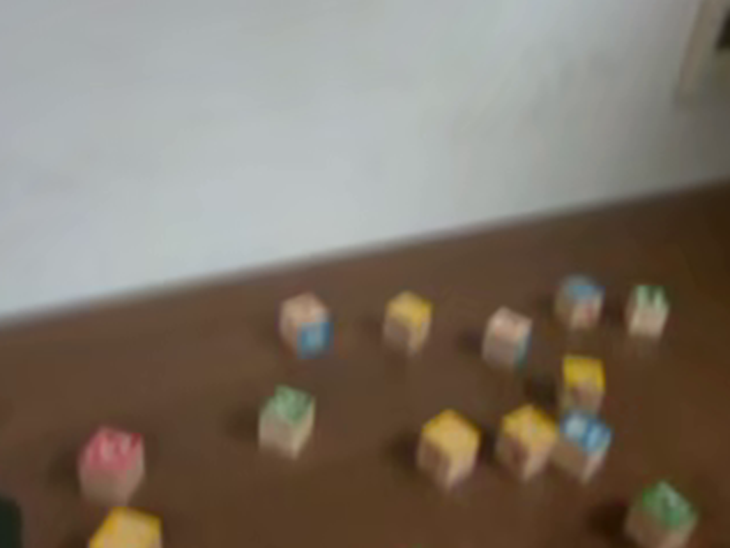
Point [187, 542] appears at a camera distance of 0.476 meters.
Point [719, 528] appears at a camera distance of 0.521 meters.
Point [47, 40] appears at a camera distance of 0.542 meters.
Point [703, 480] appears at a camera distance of 0.558 meters.
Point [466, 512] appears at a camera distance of 0.514 meters.
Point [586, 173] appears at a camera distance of 0.903 meters.
